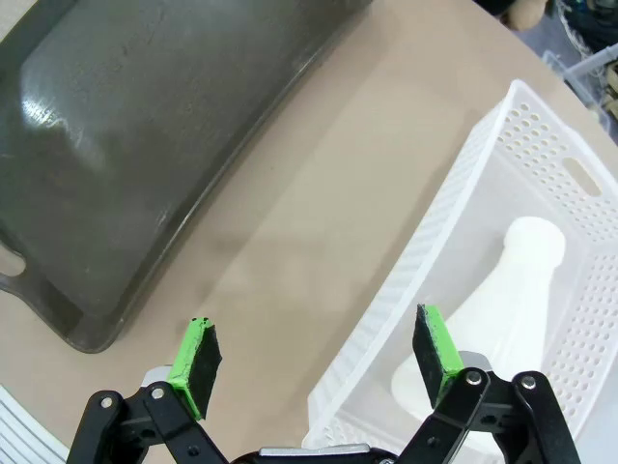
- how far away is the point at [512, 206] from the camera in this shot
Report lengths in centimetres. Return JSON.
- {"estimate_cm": 28.0}
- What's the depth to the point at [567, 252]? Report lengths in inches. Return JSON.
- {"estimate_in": 11.3}
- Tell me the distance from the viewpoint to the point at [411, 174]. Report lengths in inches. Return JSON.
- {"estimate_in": 10.6}
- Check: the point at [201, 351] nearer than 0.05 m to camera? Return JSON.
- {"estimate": false}
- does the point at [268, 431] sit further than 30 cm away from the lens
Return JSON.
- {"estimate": false}
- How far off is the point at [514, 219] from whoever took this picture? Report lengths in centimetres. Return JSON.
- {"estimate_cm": 27.9}
